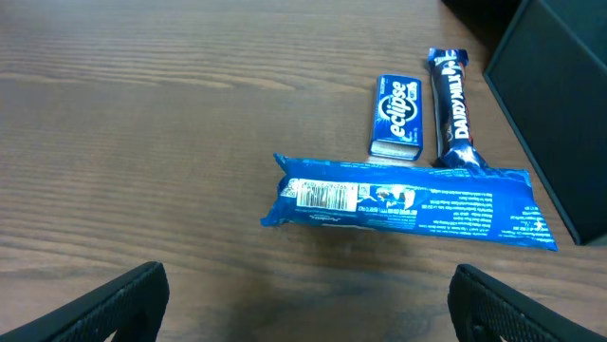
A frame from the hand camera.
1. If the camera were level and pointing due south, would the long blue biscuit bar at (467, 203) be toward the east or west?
west
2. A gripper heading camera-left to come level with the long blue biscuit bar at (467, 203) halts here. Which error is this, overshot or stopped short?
overshot
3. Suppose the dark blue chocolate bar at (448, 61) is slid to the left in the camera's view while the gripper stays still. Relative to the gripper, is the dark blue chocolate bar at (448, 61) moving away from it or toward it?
toward it
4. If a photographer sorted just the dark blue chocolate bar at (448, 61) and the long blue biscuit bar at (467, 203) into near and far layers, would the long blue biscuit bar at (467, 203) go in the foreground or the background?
the foreground
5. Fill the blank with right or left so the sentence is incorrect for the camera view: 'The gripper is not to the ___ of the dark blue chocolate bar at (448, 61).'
left
